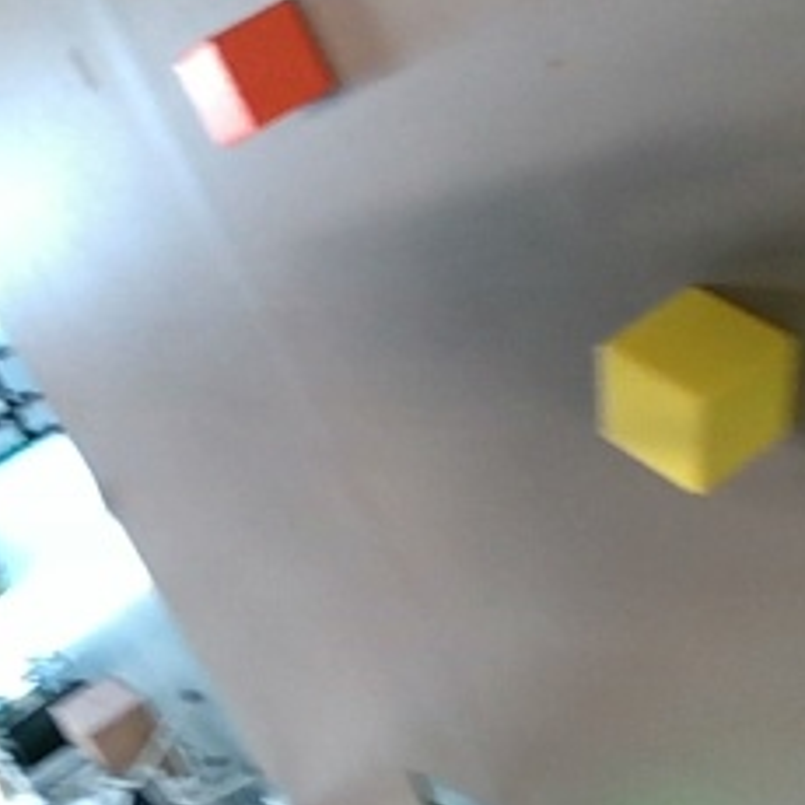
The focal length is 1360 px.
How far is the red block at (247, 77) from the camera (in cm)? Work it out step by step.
Real span ≈ 6.5 cm
Opposite edges: (196, 103), (315, 44)
Span in the image = sqrt((315 - 196)^2 + (103 - 44)^2) = 133 px
Depth = focal length * real span / span in the image = 1360 * 6.5 / 133 = 66.5 cm
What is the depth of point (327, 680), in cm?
127.2
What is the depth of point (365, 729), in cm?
124.7
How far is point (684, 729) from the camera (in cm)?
72.8
